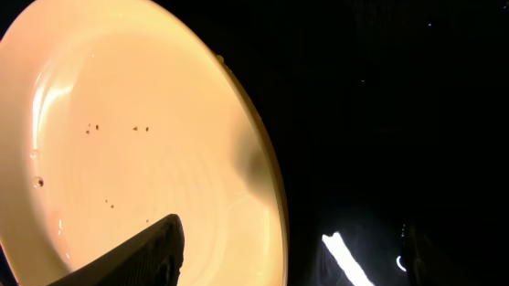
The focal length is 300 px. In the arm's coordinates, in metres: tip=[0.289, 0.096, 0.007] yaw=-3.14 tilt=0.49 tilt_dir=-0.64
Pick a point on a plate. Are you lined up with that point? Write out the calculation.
Plate: pixel (134, 142)
Going straight down, the gripper lands at: (304, 223)
Offset right in the picture: about -0.079 m
Offset up in the picture: about 0.025 m
Picture right, in the arm's axes = (cos(yaw), sin(yaw)) = (cos(-3.14), sin(-3.14)) = (-1.000, -0.002)
Picture up, in the arm's axes = (-sin(yaw), cos(yaw)) = (0.002, -1.000)
Move = offset right * picture right + offset up * picture up = -0.079 * (-1.000, -0.002) + 0.025 * (0.002, -1.000) = (0.079, -0.025) m
Goal = tip + move = (0.289, 0.096) + (0.079, -0.025) = (0.368, 0.071) m
Distance to move = sqrt(0.079^2 + (-0.025)^2) = 0.083 m
Lined up (within 0.02 m)? 0.083 >= 0.02, so no
